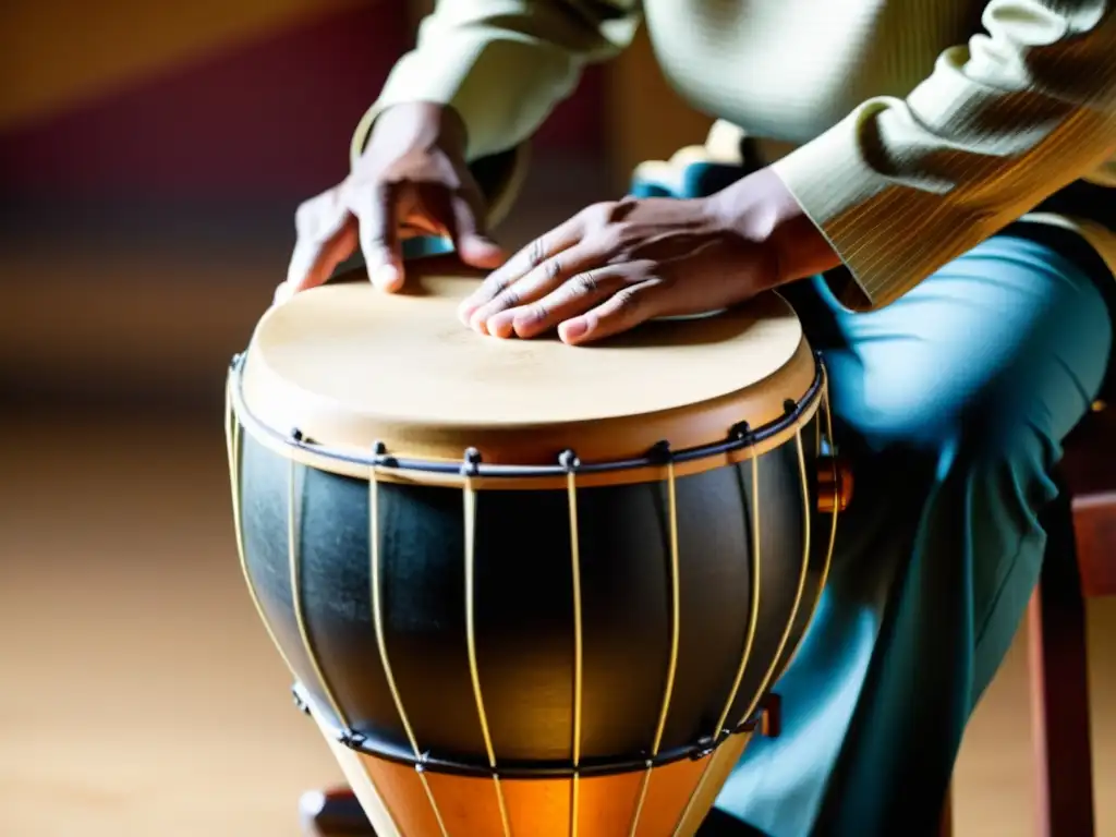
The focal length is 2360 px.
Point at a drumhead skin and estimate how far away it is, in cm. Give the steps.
Location: (510, 381)
Endpoints: (242, 373), (814, 381)
Size in pixels = √((814 - 242)² + (381 - 373)²) = 572 px
Physical size ≈ 32.0 cm
Distance = focal length · physical size / size in pixels = 2360 · 32.0 / 572 = 132.0 cm
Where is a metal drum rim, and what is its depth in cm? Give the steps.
Location: (528, 475)
Endpoints: (251, 435), (809, 417)
Size in pixels = √((809 - 251)² + (435 - 417)²) = 558 px
Physical size ≈ 30.2 cm
Distance = focal length · physical size / size in pixels = 2360 · 30.2 / 558 = 127.7 cm
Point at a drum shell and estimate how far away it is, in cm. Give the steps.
Location: (538, 607)
Endpoints: (262, 607), (815, 598)
Size in pixels = √((815 - 262)² + (607 - 598)²) = 553 px
Physical size ≈ 30.9 cm
Distance = focal length · physical size / size in pixels = 2360 · 30.9 / 553 = 131.9 cm
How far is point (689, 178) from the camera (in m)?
1.703
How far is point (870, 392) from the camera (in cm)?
148.2
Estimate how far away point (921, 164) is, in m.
1.445
